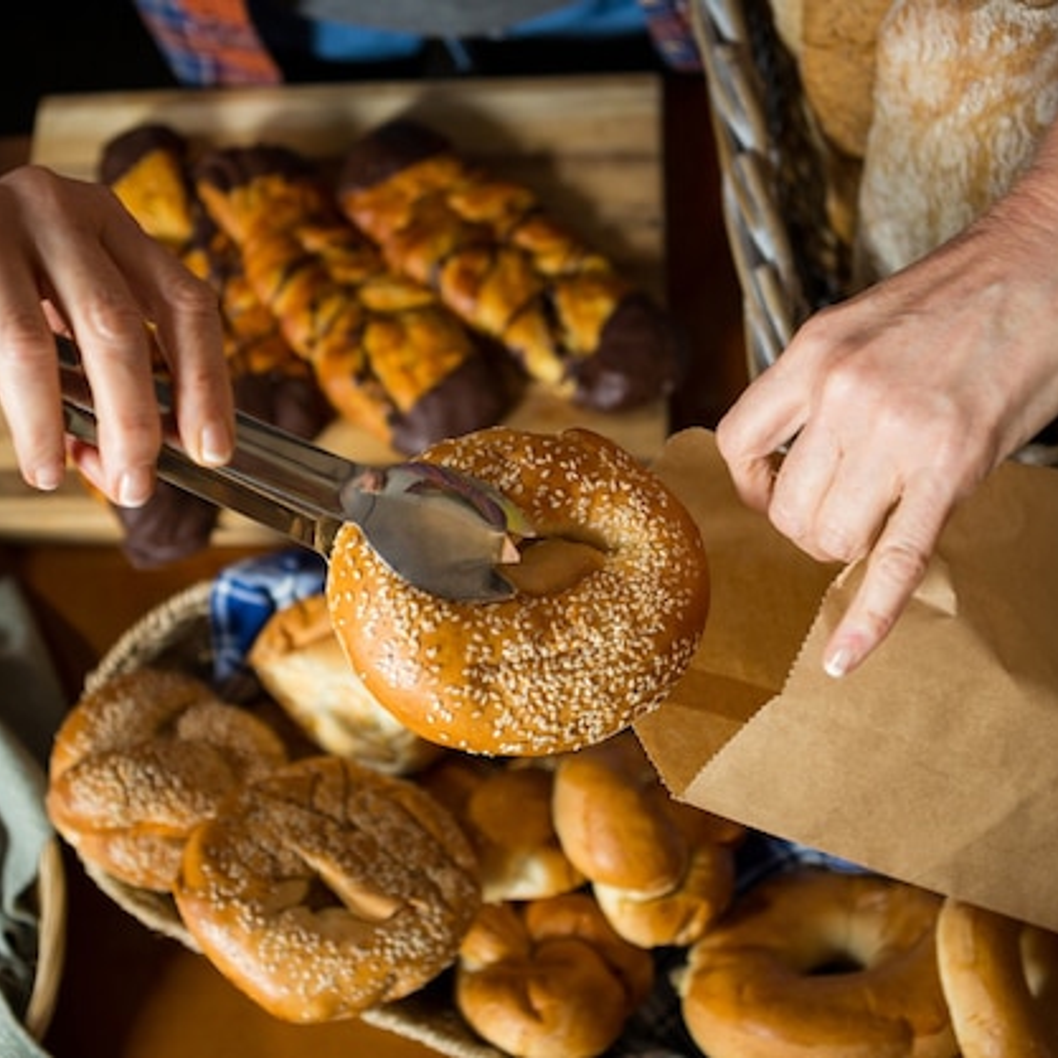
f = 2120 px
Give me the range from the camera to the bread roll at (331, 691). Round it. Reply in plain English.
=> The z-distance from the camera to the bread roll at (331, 691) is 79 centimetres.
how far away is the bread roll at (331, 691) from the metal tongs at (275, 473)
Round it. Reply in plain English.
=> From the metal tongs at (275, 473) to the bread roll at (331, 691) it is 19 centimetres.
